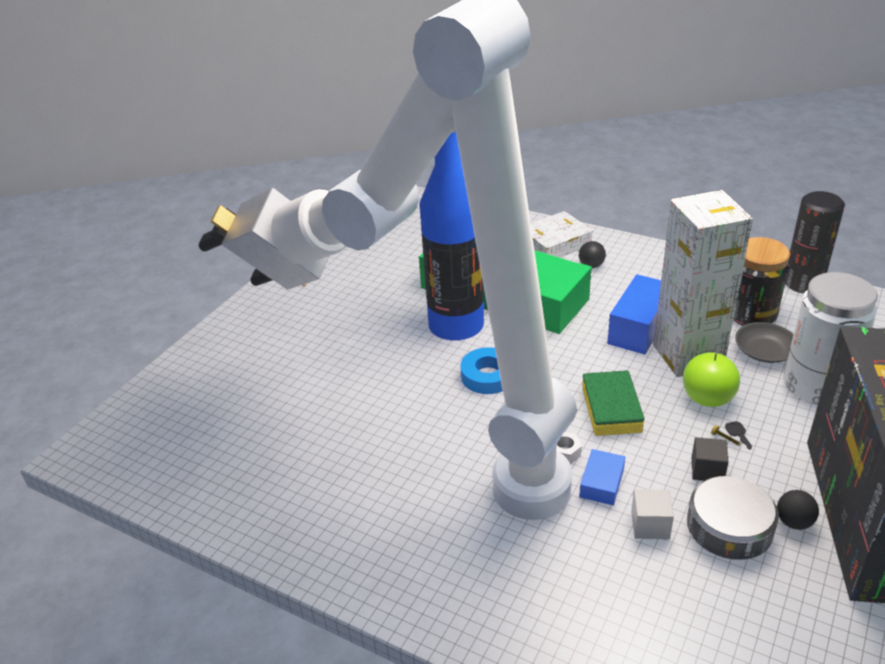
**Question:** Find the depth of the box @ (700, 277).
**Answer:** It's 983 millimetres away.

**Question:** Find the real distance, not the image one, between the ball @ (798, 509) and the jar @ (822, 326).
**Answer:** Around 216 millimetres, point to point.

**Question:** distance camera the ball @ (798, 509)
**Answer:** It's about 857 millimetres away.

**Question:** If you measured straight from the box @ (700, 277) to the surface at (334, 264) with a ruler, what would you get?
**Answer:** roughly 561 millimetres

**Question:** What distance separates the surface at (241, 245) from the camera?
**Answer:** Maybe 916 millimetres.

